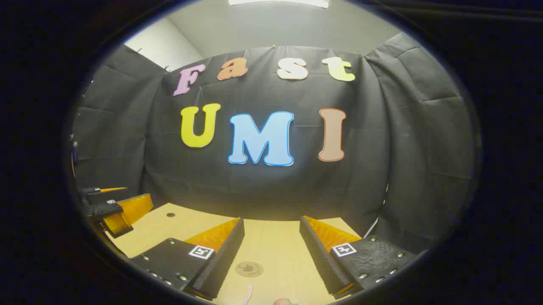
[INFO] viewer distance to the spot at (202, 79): 74.3cm
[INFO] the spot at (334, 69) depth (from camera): 64.8cm
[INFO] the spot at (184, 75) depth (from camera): 75.0cm
